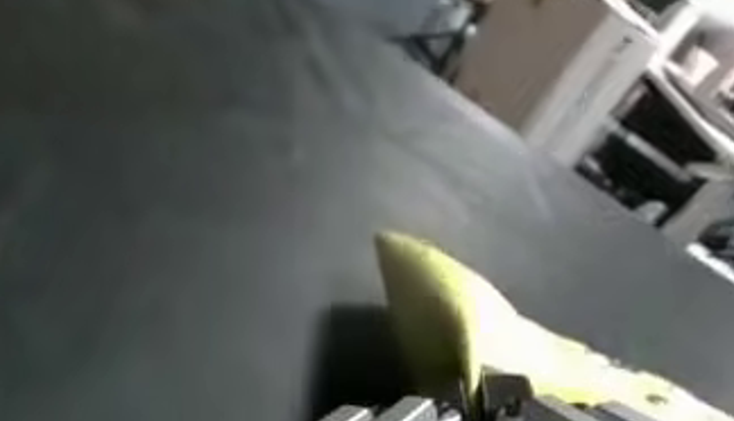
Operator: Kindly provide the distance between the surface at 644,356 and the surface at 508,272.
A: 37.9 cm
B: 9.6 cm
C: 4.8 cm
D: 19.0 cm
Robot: B
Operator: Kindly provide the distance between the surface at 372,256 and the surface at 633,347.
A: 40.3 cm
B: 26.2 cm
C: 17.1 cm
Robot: C
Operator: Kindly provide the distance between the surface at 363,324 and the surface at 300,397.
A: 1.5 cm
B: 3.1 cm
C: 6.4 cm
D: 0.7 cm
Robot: C
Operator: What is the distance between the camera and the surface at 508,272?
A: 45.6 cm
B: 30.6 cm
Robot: A
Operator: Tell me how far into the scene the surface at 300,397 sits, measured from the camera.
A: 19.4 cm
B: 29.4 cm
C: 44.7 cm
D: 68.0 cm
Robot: B
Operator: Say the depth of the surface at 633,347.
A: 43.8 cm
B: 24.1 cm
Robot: A
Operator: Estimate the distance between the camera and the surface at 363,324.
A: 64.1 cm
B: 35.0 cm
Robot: B
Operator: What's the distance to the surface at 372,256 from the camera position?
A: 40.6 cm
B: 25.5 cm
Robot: A
